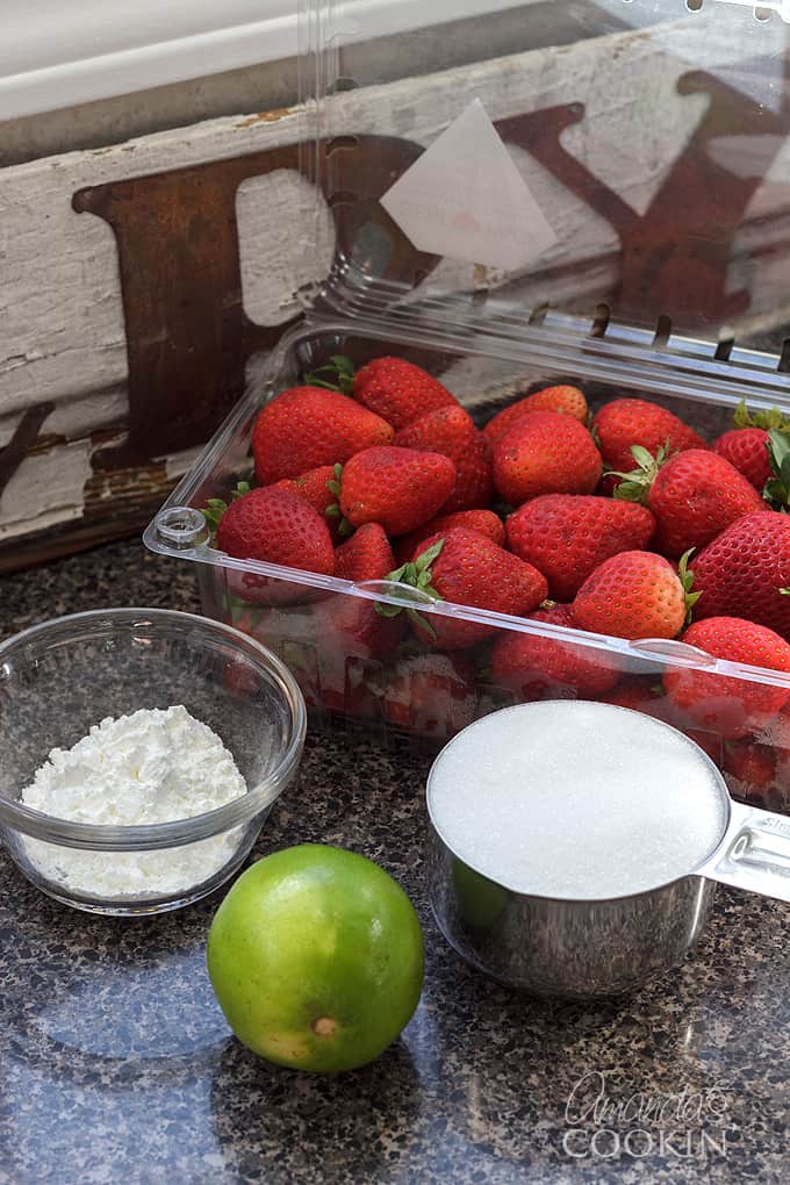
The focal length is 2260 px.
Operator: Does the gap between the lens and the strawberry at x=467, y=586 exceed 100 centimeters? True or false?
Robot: false
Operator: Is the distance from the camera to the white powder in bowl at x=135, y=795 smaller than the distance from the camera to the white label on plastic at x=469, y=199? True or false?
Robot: true
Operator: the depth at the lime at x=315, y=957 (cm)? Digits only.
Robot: 53.4
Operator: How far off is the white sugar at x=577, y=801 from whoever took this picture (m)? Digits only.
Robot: 0.571
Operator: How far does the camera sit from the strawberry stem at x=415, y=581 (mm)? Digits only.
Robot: 628
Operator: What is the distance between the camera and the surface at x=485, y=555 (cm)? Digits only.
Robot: 62.8
